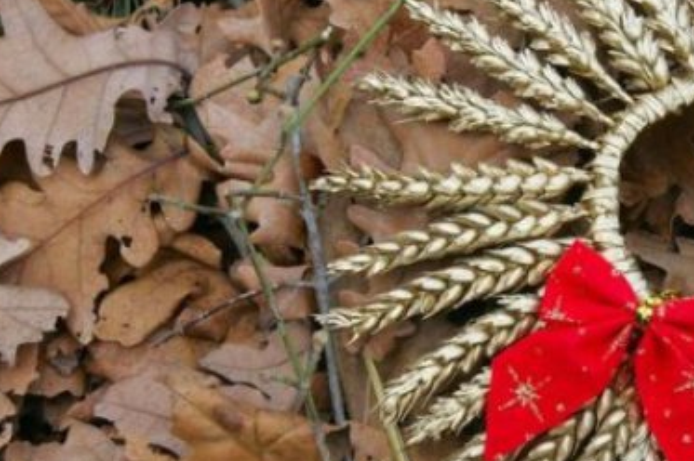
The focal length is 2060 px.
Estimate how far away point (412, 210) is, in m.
0.650
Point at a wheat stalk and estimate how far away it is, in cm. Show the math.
Location: (456, 184)
Endpoints: (311, 188), (587, 181)
Size in pixels = √((587 - 311)² + (188 - 181)²) = 276 px
Physical size ≈ 8.4 cm
Distance = focal length · physical size / size in pixels = 2060 · 8.4 / 276 = 62.7 cm
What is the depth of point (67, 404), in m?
0.685
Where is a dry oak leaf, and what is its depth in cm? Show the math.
Location: (95, 218)
Endpoints: (13, 268), (196, 164)
Size in pixels = √((196 - 13)² + (268 - 164)²) = 210 px
Physical size ≈ 6.9 cm
Distance = focal length · physical size / size in pixels = 2060 · 6.9 / 210 = 67.7 cm
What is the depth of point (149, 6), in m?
0.700
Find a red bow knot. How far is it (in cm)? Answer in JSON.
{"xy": [659, 357], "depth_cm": 62.4}
